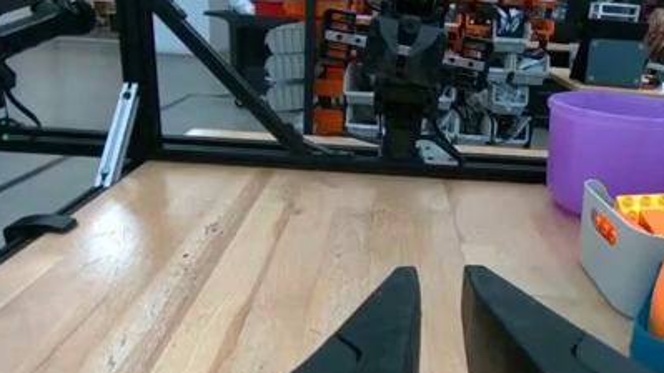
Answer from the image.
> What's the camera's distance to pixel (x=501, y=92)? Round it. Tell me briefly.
In this image, the depth of pixel (x=501, y=92) is roughly 225cm.
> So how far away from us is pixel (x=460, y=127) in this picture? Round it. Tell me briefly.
The z-distance from the camera to pixel (x=460, y=127) is 235cm.
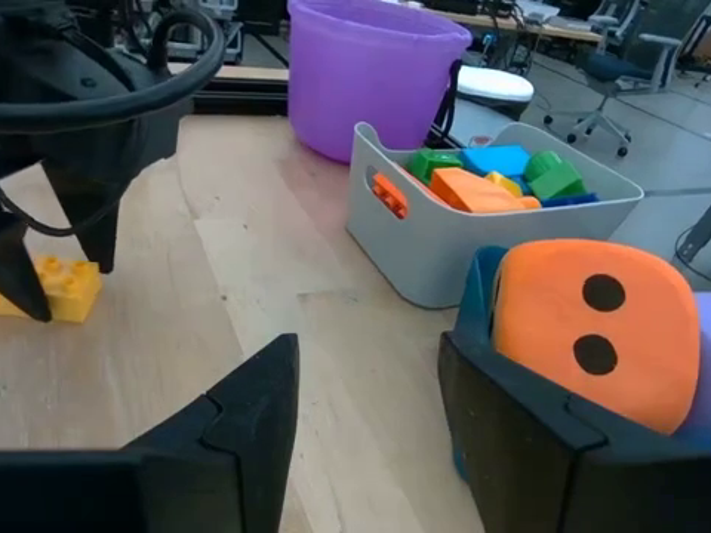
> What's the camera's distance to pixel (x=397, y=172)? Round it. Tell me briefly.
In this image, the depth of pixel (x=397, y=172) is roughly 31cm.
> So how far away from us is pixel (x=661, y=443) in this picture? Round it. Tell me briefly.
The z-distance from the camera to pixel (x=661, y=443) is 6cm.
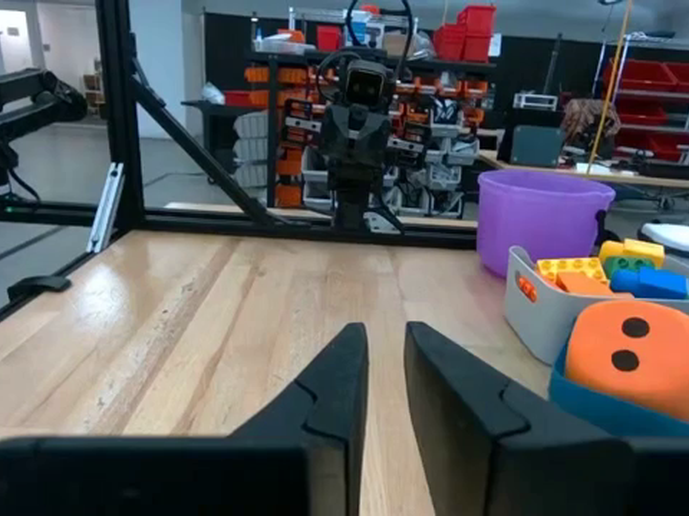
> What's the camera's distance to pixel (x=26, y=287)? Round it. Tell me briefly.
In this image, the depth of pixel (x=26, y=287) is roughly 52cm.
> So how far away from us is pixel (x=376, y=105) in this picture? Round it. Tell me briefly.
The z-distance from the camera to pixel (x=376, y=105) is 60cm.
